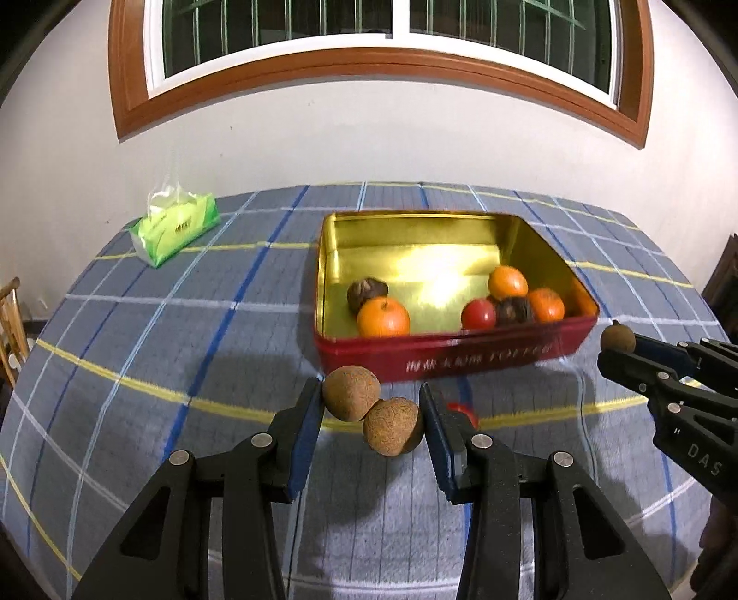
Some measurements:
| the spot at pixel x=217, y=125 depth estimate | 48.4 centimetres |
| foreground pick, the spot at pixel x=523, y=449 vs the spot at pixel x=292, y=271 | the spot at pixel x=523, y=449 |
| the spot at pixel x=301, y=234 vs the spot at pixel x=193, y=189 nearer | the spot at pixel x=301, y=234 |
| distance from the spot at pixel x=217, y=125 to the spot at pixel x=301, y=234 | 44.6 centimetres |
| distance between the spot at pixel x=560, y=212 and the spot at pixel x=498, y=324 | 41.7 centimetres |
